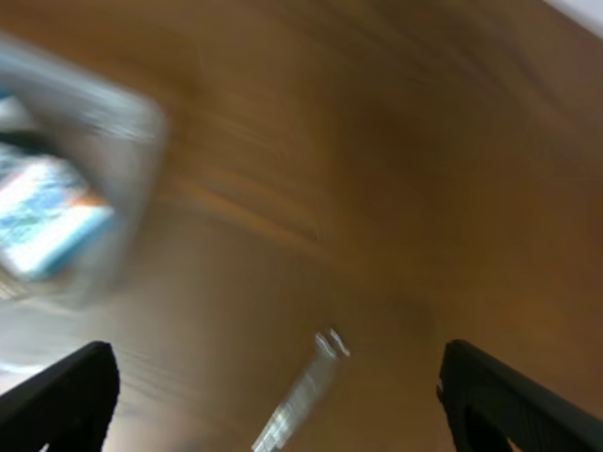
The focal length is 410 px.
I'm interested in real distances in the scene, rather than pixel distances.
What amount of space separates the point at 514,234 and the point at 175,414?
15.08 inches

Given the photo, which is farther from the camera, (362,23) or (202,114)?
(362,23)

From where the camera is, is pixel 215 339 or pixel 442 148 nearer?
pixel 215 339

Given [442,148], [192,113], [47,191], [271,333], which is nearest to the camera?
[47,191]

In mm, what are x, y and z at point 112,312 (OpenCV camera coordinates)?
(-163, 74, 339)

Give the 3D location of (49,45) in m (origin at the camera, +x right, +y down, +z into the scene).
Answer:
(-0.210, -0.150, 0.321)

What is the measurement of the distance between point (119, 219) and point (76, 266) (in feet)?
0.177

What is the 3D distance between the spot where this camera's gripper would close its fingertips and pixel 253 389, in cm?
30.5

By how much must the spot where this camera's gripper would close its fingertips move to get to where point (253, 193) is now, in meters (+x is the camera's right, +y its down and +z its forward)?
(-0.037, -0.064, 0.276)

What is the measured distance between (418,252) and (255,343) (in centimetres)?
18.3

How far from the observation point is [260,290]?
37.4 centimetres

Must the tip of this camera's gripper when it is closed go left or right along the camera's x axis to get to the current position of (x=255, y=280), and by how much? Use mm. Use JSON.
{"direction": "left", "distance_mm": 35}

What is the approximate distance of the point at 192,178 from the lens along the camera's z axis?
1.167 feet

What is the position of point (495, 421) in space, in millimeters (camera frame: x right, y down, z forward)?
(35, 36, 77)

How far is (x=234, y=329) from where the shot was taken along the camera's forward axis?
1.207 ft

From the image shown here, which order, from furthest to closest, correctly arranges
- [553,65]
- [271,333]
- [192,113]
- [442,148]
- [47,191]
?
[553,65] → [442,148] → [271,333] → [192,113] → [47,191]

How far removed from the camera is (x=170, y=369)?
1.159 ft

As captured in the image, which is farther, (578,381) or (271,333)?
(578,381)

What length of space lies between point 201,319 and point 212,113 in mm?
185

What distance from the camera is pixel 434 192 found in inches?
16.49

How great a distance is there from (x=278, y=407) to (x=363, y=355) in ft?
0.312

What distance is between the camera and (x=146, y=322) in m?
0.347

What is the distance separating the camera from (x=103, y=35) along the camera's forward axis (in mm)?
333

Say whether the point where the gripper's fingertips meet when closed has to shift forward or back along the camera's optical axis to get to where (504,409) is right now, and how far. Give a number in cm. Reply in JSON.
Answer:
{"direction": "back", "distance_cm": 2.2}

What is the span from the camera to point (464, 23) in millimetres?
424

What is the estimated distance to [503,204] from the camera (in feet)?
1.446

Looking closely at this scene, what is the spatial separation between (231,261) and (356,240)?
121mm
